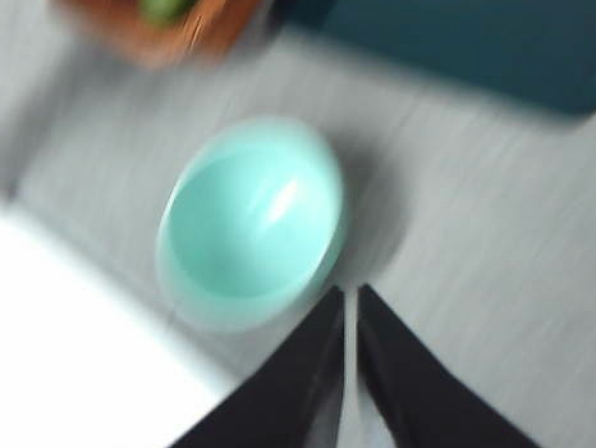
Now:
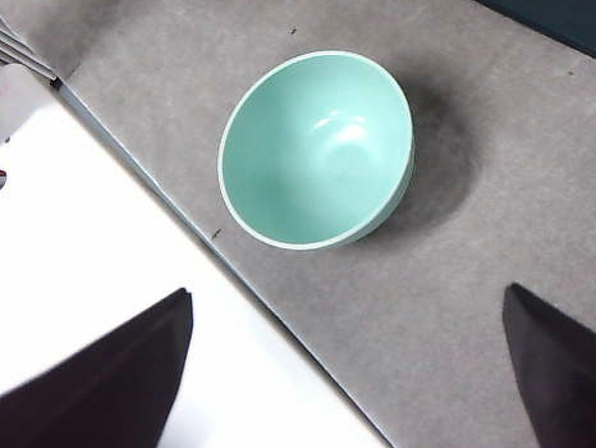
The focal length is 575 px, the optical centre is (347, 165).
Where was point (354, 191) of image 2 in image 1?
[296, 259]
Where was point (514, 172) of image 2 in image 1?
[437, 218]
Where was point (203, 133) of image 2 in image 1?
[148, 227]
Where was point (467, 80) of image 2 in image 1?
[384, 140]
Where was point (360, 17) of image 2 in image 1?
[281, 97]
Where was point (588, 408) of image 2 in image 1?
on the gripper
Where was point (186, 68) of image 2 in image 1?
[125, 167]
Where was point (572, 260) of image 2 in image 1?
[500, 292]
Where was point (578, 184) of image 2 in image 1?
[494, 221]
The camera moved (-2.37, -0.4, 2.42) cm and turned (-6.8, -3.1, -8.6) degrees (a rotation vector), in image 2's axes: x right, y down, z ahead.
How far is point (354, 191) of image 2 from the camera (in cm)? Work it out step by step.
Match in image 1: (296, 259)
Lens distortion: small
Corrected for the turn = (296, 259) rotated by (6.8, 3.1, 8.6) degrees = (319, 184)
Parallax in x = 319 − 354 = -35 px
Pixels from centre = 319 − 347 = -28 px
Depth = (focal length × move right − pixels from centre × move ahead) ÷ parallax = (575 × (-2.37) − (-28) × 2.42) ÷ (-35) = (-1362.75 − (-67.76)) ÷ (-35) = -1294.99 ÷ (-35) = 37.0 cm
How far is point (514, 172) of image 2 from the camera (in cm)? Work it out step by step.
Match in image 1: (437, 218)
Lens distortion: small
Corrected for the turn = (437, 218) rotated by (6.8, 3.1, 8.6) degrees = (465, 165)
Parallax in x = 465 − 514 = -49 px
Pixels from centre = 465 − 347 = 118 px
Depth = (focal length × move right − pixels from centre × move ahead) ÷ parallax = (575 × (-2.37) − 118 × 2.42) ÷ (-49) = (-1362.75 − 285.56) ÷ (-49) = -1648.31 ÷ (-49) = 33.6 cm
